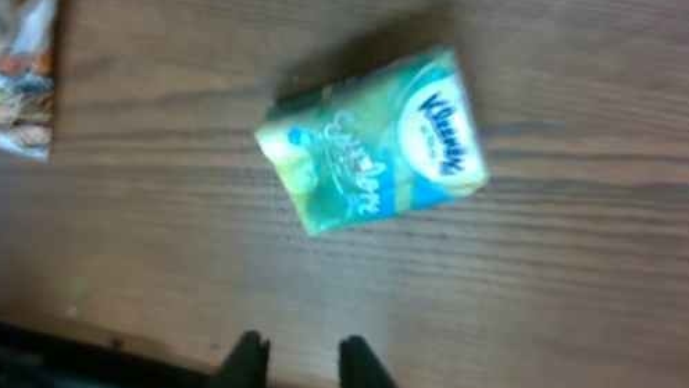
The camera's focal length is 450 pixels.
Operator: What's the z-distance of the tissue pack at x=372, y=159 from the camera?
Robot: 6.2 inches
Operator: To pick up the tissue pack at x=372, y=159, how wide is it across?
Robot: 2.8 inches
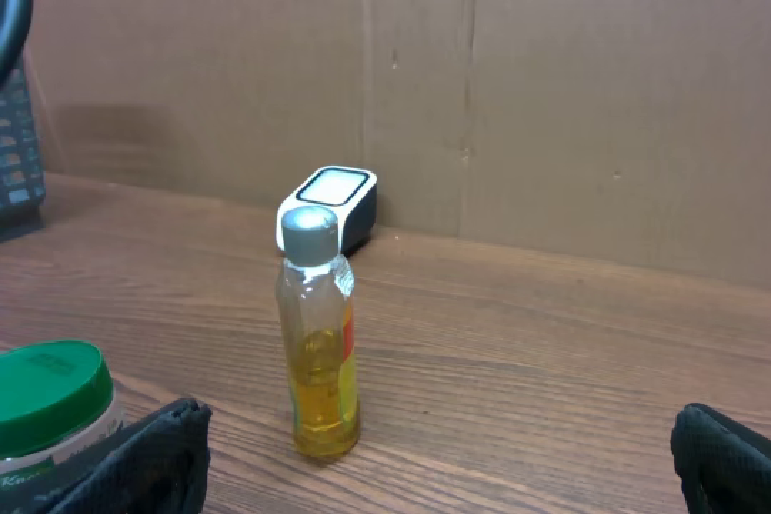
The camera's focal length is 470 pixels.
Operator: What's the z-distance of the silver cap at x=310, y=236 from the camera?
Robot: 10.0 inches
Operator: To pick up the silver cap at x=310, y=236, how wide is it across?
Robot: 1.2 inches
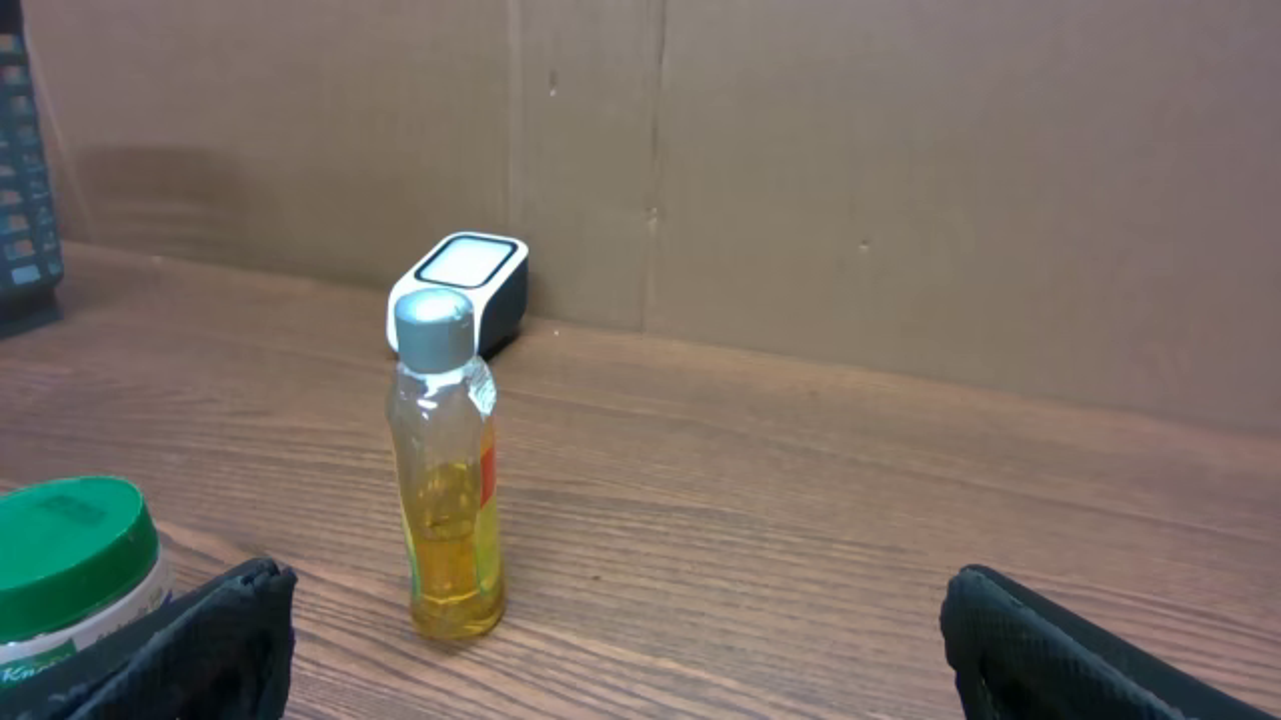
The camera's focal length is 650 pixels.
Operator: What's the z-distance of the green-lidded jar at x=73, y=571 from the camera?
Robot: 8.9 inches
Operator: To pick up the bottle at x=445, y=471, how wide is it across?
Robot: 1.6 inches
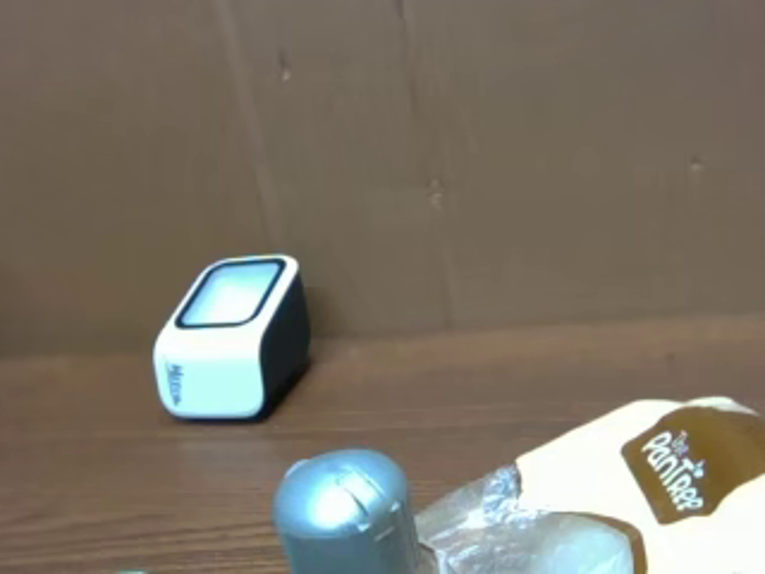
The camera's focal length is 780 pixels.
Operator: What's the z-distance of the tan pouch at x=692, y=517 from the camera?
Robot: 10.8 inches
Operator: To pick up the white barcode scanner at x=230, y=336, how wide is it across?
Robot: 4.6 inches
